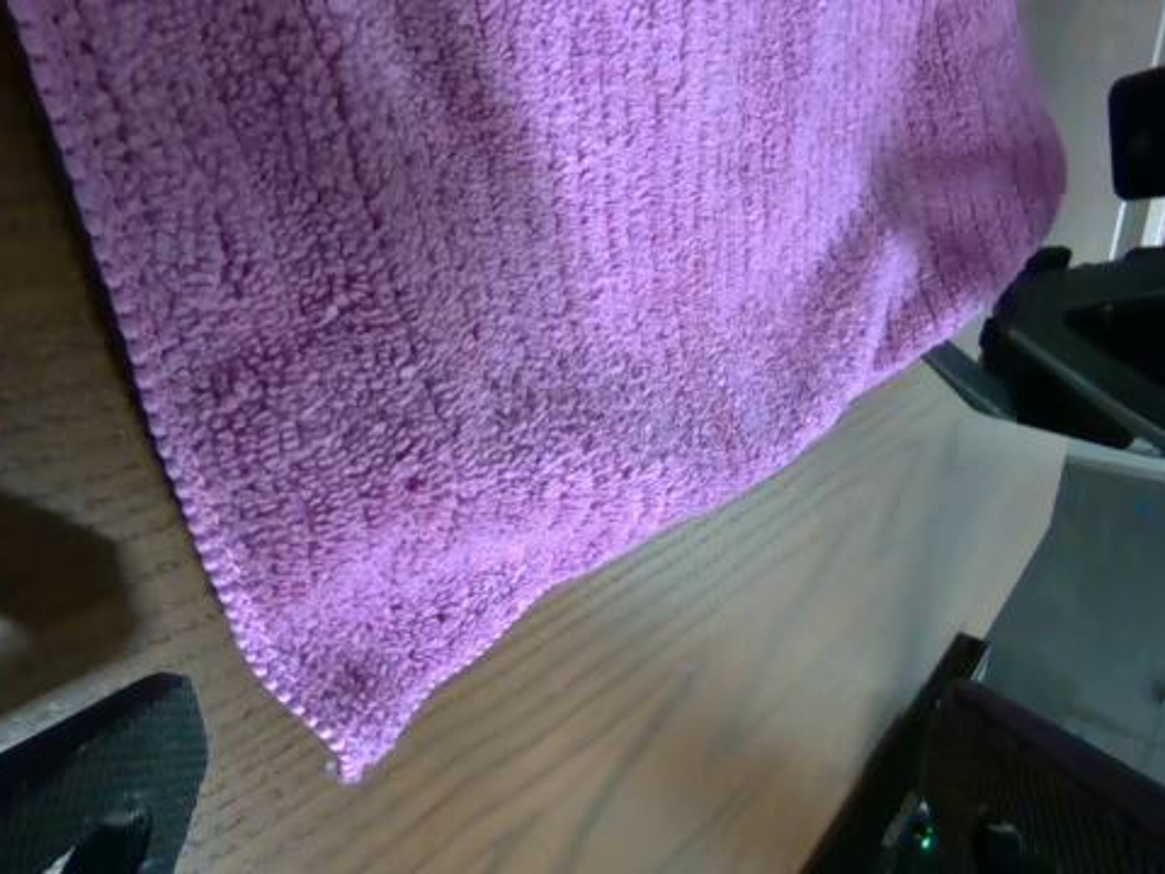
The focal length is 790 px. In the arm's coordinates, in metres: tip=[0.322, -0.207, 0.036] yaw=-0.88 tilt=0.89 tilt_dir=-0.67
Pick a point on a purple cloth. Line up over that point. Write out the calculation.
Purple cloth: at (532, 243)
Going straight down, the gripper lands at: (342, 607)
Gap right in the picture ≈ 0.045 m
Gap up in the picture ≈ 0.053 m
Picture right, in the arm's axes = (cos(yaw), sin(yaw)) = (cos(-0.88), sin(-0.88)) = (0.637, -0.771)
Picture up, in the arm's axes = (-sin(yaw), cos(yaw)) = (0.771, 0.637)
Move = gap right · picture right + gap up · picture up = 0.045 · (0.637, -0.771) + 0.053 · (0.771, 0.637) = (0.070, -0.001) m
New position = tip + move = (0.322, -0.207) + (0.070, -0.001) = (0.392, -0.208) m
Length of the move = √(0.070² + (-0.001)²) = 0.070 m
Lined up to begin with (within 0.02 m)? 0.070 ≥ 0.02, so no
